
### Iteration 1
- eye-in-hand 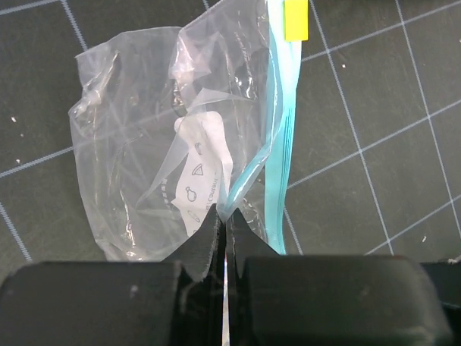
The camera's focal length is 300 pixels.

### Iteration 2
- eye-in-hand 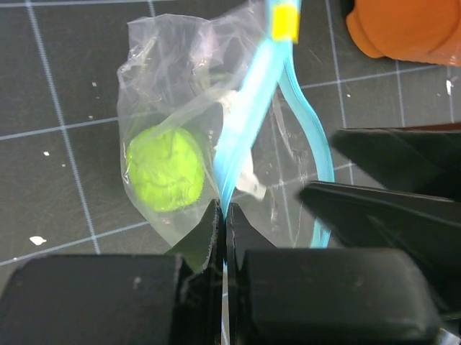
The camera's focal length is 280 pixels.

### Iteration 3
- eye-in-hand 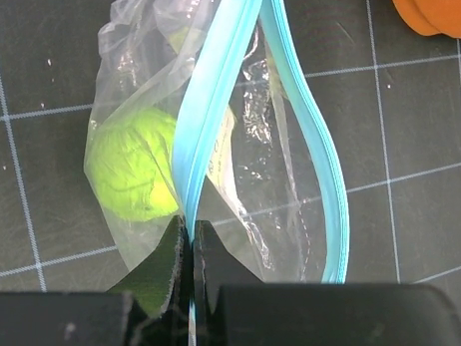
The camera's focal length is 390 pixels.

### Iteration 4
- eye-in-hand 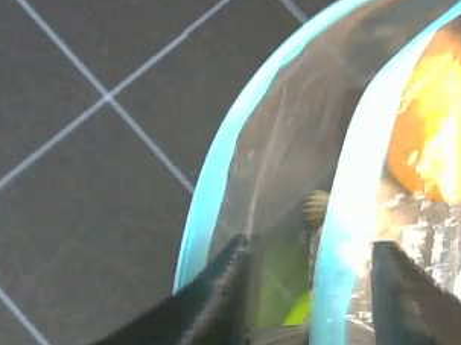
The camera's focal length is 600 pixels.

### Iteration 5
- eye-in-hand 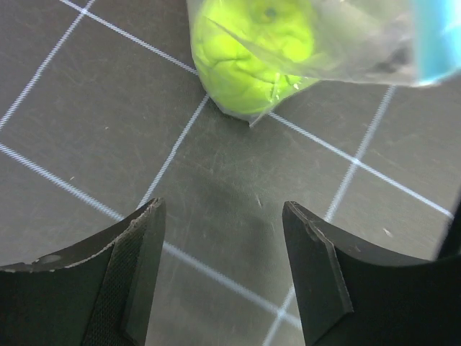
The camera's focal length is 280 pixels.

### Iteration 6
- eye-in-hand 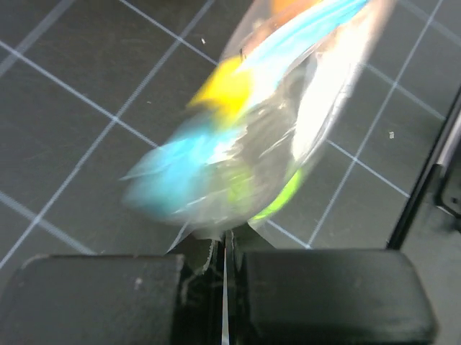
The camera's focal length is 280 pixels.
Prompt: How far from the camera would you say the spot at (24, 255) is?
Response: ~230mm

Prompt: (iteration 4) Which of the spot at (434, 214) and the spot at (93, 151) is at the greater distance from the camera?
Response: the spot at (93, 151)

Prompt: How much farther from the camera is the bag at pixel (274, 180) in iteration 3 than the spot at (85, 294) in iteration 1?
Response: 319mm

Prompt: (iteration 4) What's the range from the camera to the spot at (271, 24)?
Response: ~334mm

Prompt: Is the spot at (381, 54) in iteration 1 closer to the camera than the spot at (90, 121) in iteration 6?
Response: no

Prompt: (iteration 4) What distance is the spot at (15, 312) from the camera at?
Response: ~315mm

